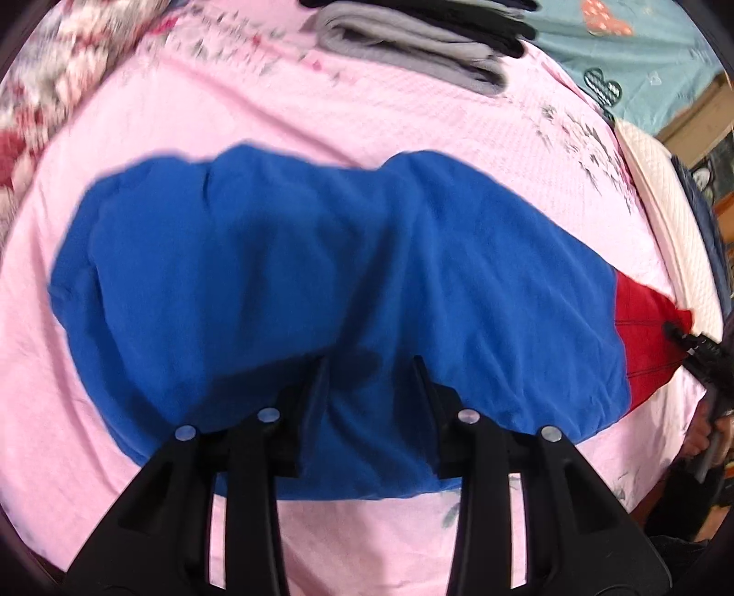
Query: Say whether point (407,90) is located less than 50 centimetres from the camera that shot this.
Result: Yes.
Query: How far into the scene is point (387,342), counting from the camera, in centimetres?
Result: Close to 12.5 centimetres.
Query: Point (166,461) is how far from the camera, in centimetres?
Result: It's 5.1 centimetres away.
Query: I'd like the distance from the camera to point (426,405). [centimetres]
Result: Looks like 8.8 centimetres.
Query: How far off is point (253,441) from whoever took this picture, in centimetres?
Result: 6.4 centimetres or so.
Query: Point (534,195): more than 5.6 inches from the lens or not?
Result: Yes.
